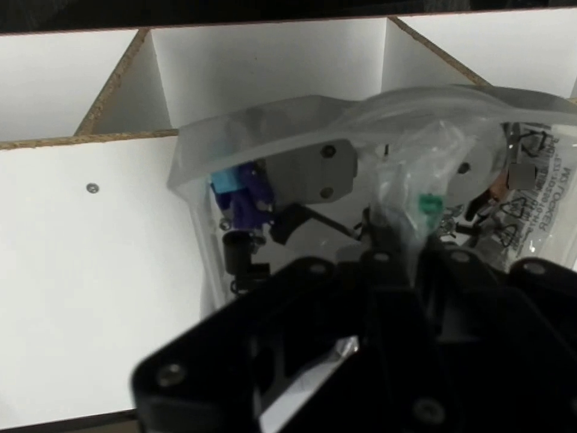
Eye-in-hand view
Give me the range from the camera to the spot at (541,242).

about 176 millimetres

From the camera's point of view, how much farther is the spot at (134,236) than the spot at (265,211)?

about 167 millimetres

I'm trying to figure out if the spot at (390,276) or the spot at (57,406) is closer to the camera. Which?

the spot at (390,276)

